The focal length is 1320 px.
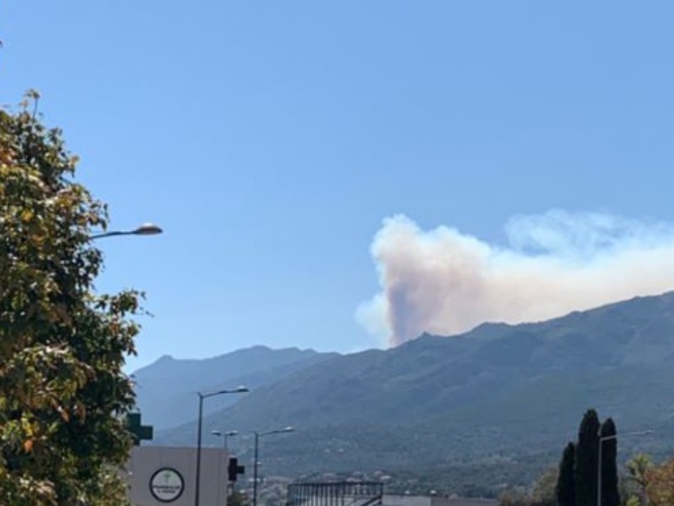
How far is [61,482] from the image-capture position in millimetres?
15650

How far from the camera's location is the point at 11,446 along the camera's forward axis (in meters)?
11.3

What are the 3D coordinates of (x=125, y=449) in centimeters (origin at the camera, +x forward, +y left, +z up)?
(1757, 280, -261)

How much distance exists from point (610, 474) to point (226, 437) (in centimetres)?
2225

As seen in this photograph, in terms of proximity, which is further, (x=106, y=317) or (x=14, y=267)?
(x=106, y=317)

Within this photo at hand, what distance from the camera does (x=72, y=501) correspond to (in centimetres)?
1567

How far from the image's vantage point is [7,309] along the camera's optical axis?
34.6 ft

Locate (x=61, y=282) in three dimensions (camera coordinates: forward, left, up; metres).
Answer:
(15.17, 3.15, -0.33)

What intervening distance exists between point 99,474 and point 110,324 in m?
3.00

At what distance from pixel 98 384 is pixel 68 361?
796cm

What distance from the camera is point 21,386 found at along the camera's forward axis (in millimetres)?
8613

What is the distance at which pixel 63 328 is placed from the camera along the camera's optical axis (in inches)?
631

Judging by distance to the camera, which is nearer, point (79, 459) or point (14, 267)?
point (14, 267)

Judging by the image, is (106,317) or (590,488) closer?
(106,317)

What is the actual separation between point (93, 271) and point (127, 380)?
1.68 metres

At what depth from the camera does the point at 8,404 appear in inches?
446

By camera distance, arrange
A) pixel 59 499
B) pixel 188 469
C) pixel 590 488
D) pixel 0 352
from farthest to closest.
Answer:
pixel 590 488 > pixel 188 469 > pixel 59 499 > pixel 0 352

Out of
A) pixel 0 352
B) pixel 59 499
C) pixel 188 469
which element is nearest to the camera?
pixel 0 352

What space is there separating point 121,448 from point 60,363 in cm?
805

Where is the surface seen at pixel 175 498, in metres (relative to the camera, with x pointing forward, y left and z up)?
(52.02, 6.33, -9.64)

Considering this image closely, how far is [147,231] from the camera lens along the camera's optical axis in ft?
74.5

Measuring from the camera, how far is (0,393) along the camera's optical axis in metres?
8.86

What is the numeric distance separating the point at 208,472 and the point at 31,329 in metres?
46.3
